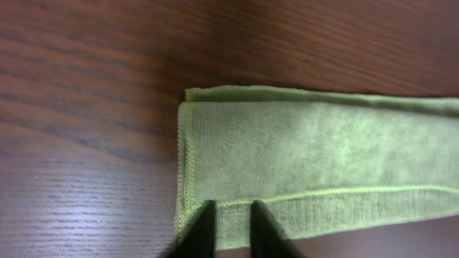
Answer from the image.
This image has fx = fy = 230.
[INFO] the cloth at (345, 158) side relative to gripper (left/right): right
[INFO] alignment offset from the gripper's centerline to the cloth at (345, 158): right by 100 mm, then down by 39 mm
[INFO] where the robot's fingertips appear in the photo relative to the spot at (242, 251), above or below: above
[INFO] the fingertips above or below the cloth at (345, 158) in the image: below
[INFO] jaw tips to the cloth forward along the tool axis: 100 mm
